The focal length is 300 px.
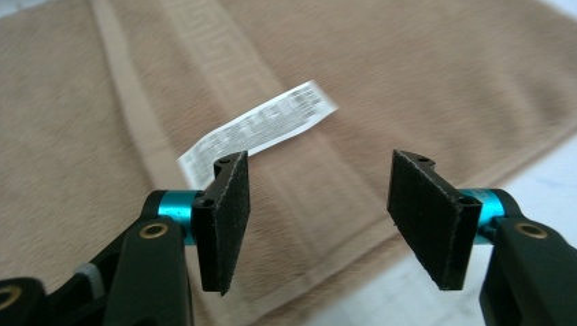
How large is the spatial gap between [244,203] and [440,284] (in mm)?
64

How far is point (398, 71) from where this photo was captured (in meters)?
0.208

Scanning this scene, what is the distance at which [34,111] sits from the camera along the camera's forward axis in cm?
21.0

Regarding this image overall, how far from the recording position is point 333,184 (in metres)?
0.167

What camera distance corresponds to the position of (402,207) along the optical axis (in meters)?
0.097

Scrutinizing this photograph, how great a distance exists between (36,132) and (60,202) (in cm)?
6.4

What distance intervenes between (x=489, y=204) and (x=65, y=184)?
0.698 feet

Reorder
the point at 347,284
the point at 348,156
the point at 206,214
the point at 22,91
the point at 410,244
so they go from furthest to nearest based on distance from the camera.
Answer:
the point at 22,91 → the point at 348,156 → the point at 347,284 → the point at 410,244 → the point at 206,214

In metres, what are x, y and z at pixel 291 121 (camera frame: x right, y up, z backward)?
(0.002, 0.026, -0.183)

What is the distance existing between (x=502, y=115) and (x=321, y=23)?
0.145 m

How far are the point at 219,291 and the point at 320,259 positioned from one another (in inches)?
3.20

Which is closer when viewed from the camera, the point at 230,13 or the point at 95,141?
the point at 95,141

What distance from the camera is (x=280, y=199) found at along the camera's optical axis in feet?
0.537

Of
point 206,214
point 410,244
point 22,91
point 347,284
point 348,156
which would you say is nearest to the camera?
point 206,214

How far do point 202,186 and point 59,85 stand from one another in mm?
152

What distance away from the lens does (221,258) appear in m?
0.074

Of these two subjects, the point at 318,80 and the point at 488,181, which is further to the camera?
the point at 318,80

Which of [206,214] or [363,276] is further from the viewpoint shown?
[363,276]

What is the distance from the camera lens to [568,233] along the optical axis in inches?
5.84

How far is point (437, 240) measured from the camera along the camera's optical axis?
77 millimetres

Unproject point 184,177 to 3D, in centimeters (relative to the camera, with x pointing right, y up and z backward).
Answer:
(-6.1, -0.8, -17.5)

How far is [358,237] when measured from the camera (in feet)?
0.497

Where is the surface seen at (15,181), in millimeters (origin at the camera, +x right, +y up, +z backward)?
(-167, -11, -182)
